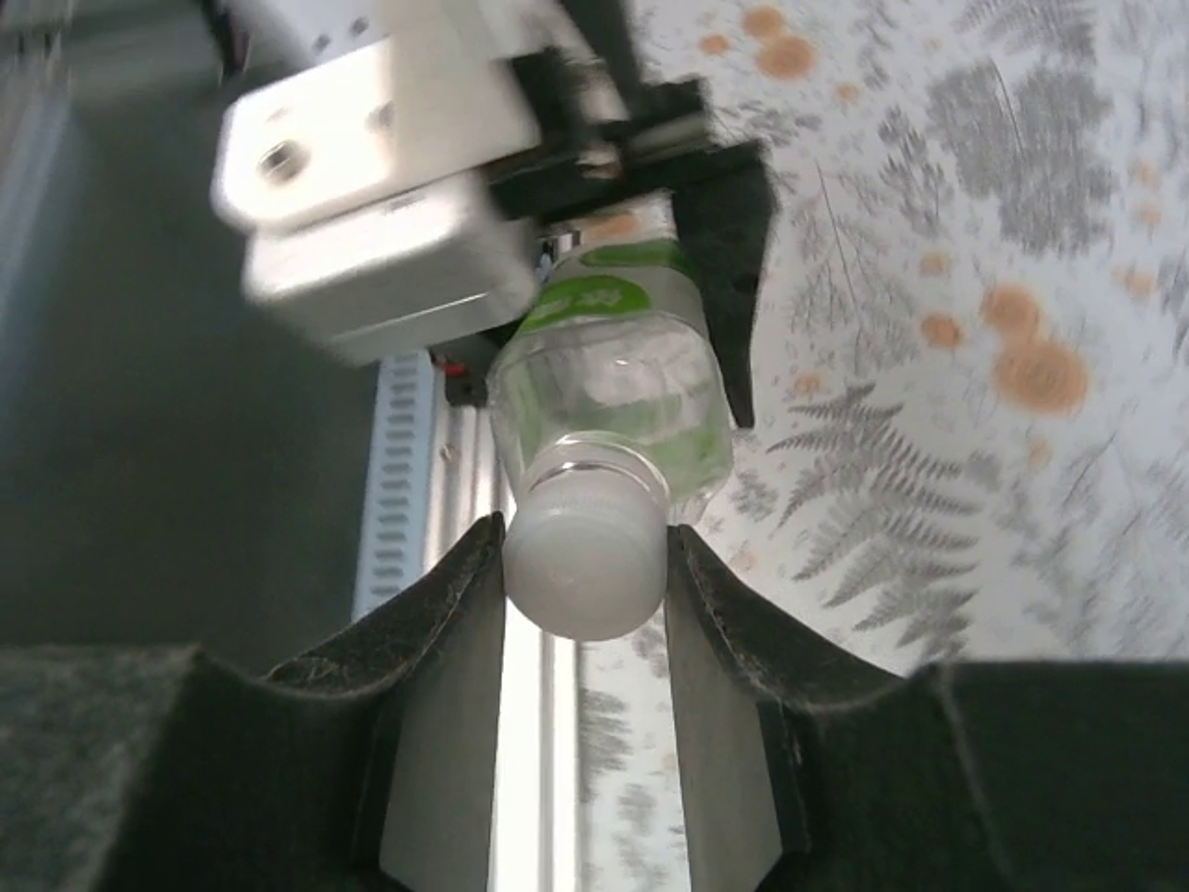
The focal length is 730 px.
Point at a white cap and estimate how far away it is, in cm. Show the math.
Position in the image: (580, 550)
Endpoints: (585, 471), (585, 640)
Size in the image = 640 - 471 = 169 px
Real size: about 3.4 cm
Distance = focal length * real size / size in the image = 730 * 3.4 / 169 = 14.7 cm
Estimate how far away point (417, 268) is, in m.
0.109
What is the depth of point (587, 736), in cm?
37.2
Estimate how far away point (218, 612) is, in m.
0.442
